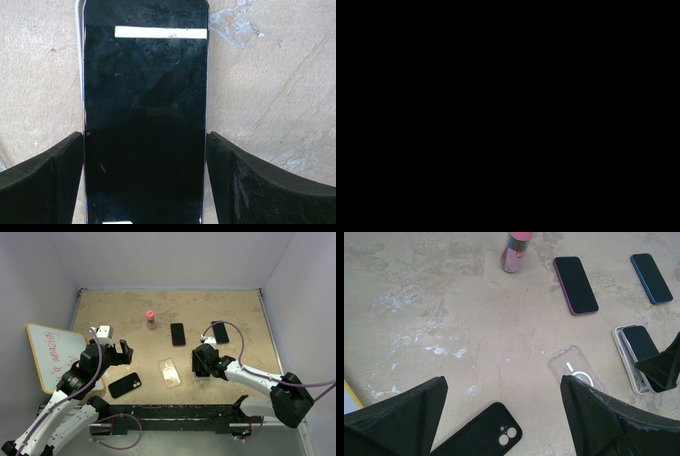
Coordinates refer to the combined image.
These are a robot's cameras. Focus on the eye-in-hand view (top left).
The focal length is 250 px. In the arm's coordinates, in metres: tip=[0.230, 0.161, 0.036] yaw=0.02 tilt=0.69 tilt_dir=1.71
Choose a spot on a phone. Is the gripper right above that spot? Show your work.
Phone: pixel (144, 83)
Where the gripper would land: (145, 137)
Error right in the picture ≈ -0.001 m
Error up in the picture ≈ 0.031 m
Picture right, in the arm's axes = (cos(yaw), sin(yaw)) = (cos(0.02), sin(0.02)) = (1.000, 0.020)
Picture up, in the arm's axes = (-sin(yaw), cos(yaw)) = (-0.020, 1.000)
Move = error right · picture right + error up · picture up = -0.001 · (1.000, 0.020) + 0.031 · (-0.020, 1.000) = (-0.002, 0.031) m
Goal = tip + move = (0.230, 0.161) + (-0.002, 0.031) = (0.228, 0.192) m
Length of the move = √((-0.002)² + 0.031²) = 0.031 m
Lined up (within 0.02 m)? 0.031 ≥ 0.02, so no
